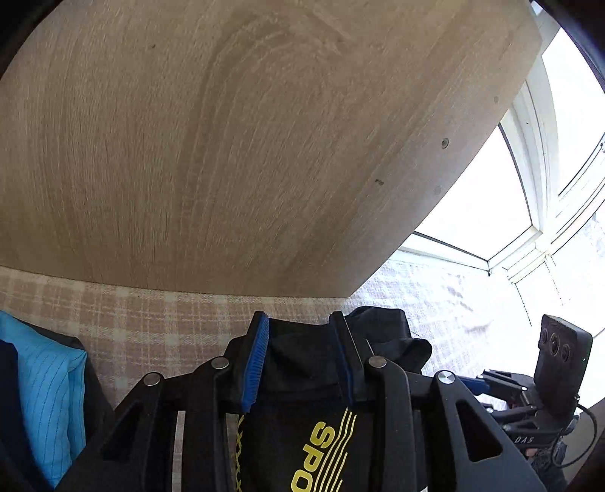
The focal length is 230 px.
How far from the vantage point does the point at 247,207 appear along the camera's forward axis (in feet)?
0.511

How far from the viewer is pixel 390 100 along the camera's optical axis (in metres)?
0.114

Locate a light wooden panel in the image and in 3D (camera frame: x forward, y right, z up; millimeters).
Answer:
[246, 144], at (120, -30, 65)

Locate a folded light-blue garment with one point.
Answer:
[49, 386]

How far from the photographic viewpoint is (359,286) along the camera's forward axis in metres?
0.276

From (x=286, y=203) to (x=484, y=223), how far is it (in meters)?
0.657

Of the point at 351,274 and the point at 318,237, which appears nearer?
the point at 318,237

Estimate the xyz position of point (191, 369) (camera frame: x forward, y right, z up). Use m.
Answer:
(0.158, -0.087, -0.090)

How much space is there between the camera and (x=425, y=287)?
1.286ft

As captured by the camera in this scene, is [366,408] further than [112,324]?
No

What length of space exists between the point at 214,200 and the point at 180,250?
0.181 feet

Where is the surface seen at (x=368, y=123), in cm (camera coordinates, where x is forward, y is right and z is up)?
(12.6, 4.4, 8.4)

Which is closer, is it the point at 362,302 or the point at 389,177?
the point at 389,177

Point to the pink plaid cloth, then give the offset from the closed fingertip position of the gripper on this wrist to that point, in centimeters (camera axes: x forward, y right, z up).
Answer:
[151, 318], offset (3.3, -12.4, -1.7)

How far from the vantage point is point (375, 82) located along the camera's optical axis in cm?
10.3

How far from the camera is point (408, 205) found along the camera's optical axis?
0.635ft

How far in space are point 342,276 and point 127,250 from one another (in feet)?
0.694

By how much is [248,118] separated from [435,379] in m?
0.145

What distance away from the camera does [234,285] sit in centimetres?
20.9

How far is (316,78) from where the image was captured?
97mm
